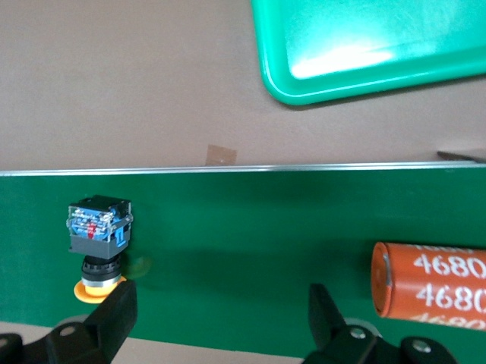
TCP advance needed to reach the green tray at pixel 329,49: 3.9 in
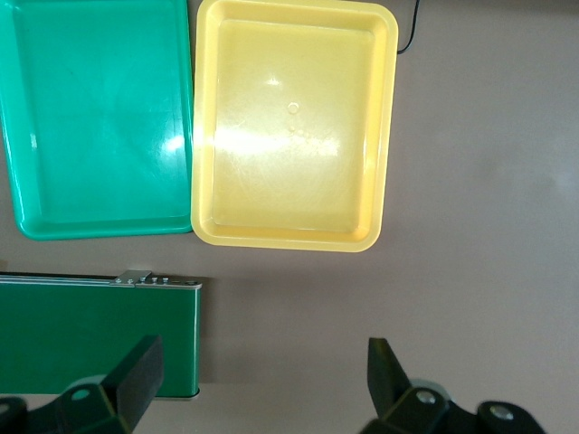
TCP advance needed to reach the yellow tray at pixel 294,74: 13.9 in
